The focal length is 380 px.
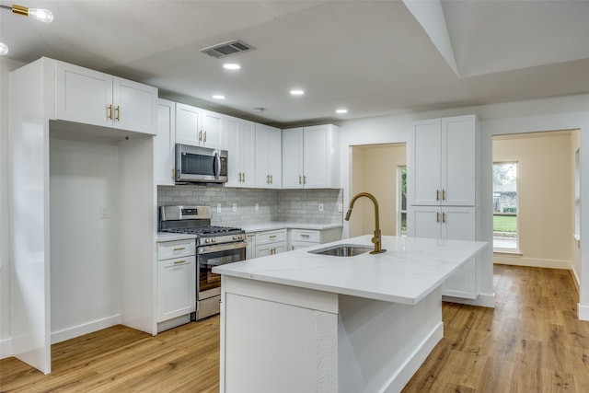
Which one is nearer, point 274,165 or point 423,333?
point 423,333

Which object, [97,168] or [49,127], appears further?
[97,168]

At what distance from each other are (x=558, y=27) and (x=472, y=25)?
0.61 m

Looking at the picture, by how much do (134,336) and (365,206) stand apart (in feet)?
15.8

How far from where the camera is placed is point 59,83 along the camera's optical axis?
2.78 m

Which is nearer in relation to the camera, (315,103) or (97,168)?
(97,168)

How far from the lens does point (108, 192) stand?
371 centimetres

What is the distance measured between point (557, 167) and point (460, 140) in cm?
354

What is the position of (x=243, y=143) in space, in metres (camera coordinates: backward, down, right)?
(-4.77, -0.67, -0.64)

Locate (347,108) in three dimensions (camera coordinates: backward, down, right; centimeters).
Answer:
(-457, -106, 64)

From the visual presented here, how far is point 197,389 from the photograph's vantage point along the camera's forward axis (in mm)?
2496

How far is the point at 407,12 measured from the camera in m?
2.17

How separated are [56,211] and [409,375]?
314 cm

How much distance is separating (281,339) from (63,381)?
176cm

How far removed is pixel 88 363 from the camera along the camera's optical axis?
2.89 meters

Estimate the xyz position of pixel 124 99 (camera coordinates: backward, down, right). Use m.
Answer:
(-3.22, -0.82, -1.44)

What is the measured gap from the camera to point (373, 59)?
291cm

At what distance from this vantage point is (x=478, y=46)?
313cm

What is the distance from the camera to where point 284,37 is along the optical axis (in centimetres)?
249

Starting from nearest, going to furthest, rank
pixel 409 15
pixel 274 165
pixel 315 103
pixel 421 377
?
pixel 409 15
pixel 421 377
pixel 315 103
pixel 274 165

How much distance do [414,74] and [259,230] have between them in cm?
248

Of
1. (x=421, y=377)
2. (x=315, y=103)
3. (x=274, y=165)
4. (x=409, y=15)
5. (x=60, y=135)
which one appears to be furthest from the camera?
(x=274, y=165)

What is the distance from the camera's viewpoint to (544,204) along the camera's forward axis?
675 cm
